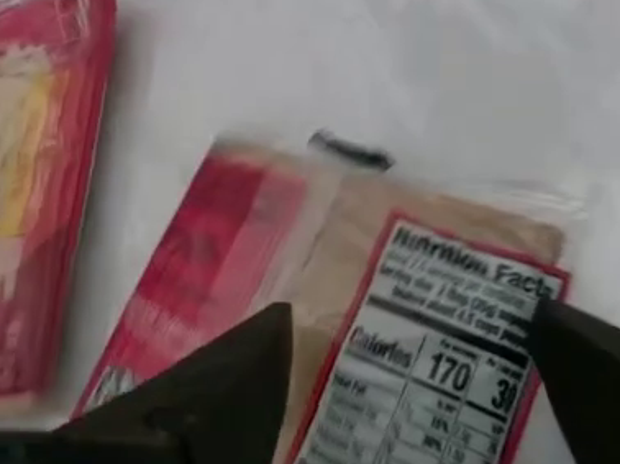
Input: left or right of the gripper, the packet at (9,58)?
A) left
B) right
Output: A) left
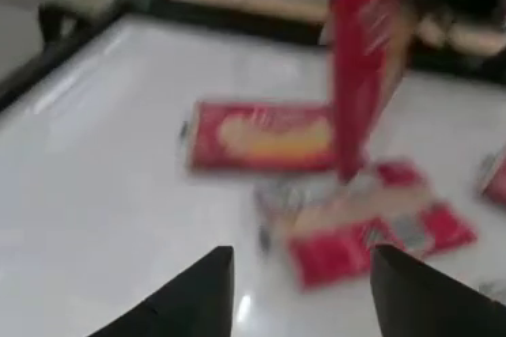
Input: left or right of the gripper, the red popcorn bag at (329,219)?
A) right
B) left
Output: A) right
